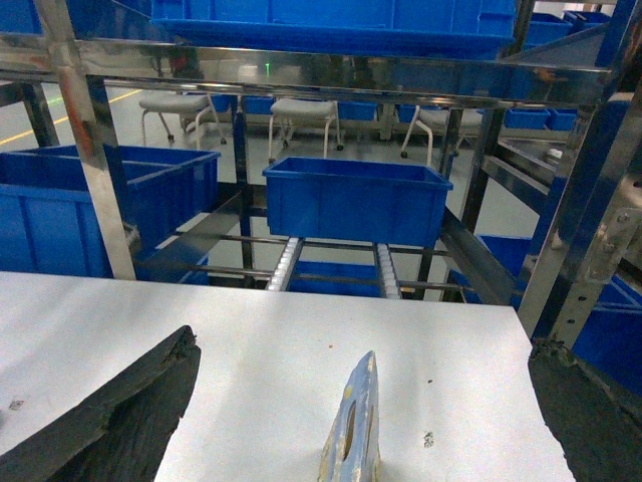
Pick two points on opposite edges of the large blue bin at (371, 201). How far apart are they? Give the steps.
Physical size ≈ 43.6 cm
Edge pixels: (268, 194), (443, 207)
Size in pixels = √((443 − 268)² + (207 − 194)²) = 175 px
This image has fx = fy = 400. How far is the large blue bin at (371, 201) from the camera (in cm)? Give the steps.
Distance = focal length × physical size / size in pixels = 400 × 43.6 / 175 = 99.7 cm
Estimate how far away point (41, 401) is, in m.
0.445
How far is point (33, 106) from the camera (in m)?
1.263
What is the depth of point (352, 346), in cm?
53.4
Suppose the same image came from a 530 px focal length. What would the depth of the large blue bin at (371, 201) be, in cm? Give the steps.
Distance = focal length × physical size / size in pixels = 530 × 43.6 / 175 = 132.0 cm
